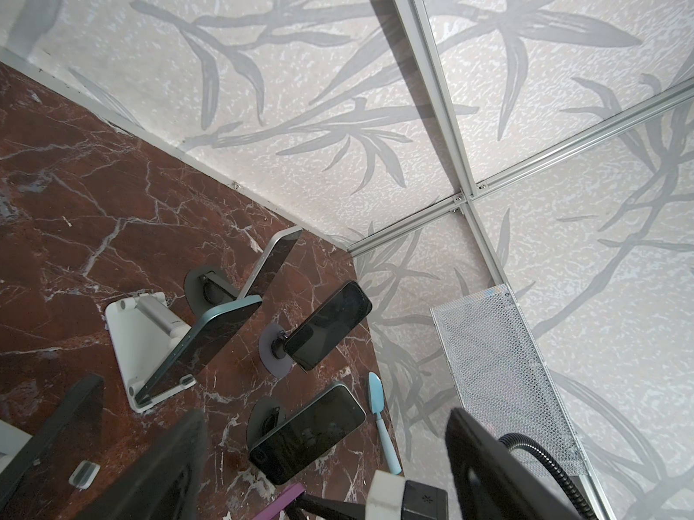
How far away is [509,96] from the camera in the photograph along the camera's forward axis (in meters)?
0.586

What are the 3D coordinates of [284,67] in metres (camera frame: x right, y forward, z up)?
(-0.092, 0.420, 0.264)

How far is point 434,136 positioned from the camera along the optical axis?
63.5cm

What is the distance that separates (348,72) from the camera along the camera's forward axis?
1.493ft

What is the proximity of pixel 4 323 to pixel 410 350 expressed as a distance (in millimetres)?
806

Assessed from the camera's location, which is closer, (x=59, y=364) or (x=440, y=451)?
(x=59, y=364)

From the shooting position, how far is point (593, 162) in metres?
0.739

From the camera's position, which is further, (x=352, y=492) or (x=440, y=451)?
(x=440, y=451)

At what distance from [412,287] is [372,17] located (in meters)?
0.643

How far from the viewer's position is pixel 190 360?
0.268 meters

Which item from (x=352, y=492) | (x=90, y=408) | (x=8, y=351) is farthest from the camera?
(x=352, y=492)

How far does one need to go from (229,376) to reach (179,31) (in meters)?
0.421

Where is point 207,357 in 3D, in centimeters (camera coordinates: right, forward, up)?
(-14.9, 30.1, -9.7)

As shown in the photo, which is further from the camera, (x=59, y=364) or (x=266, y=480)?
(x=266, y=480)

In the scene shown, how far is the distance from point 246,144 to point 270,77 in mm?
128

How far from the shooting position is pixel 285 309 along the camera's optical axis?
0.553 metres

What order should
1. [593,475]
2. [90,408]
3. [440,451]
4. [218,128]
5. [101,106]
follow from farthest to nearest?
[440,451] > [593,475] > [218,128] > [101,106] > [90,408]

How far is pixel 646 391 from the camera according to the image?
61.9 centimetres

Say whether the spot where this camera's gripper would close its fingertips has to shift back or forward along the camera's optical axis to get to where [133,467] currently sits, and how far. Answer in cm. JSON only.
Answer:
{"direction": "back", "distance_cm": 2.9}

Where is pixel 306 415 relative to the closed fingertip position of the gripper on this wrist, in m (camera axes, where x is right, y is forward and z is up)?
(-0.045, 0.268, -0.132)

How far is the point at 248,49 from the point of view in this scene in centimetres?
38.5

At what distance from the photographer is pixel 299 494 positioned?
0.841 feet

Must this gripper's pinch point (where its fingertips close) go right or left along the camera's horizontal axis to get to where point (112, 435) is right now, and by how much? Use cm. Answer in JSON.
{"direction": "left", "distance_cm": 21.5}

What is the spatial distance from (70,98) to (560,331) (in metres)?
0.966

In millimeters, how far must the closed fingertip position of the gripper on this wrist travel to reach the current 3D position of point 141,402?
276

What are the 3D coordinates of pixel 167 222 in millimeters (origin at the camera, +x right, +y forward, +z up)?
(-252, 391, 50)

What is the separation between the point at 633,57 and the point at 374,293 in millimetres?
730
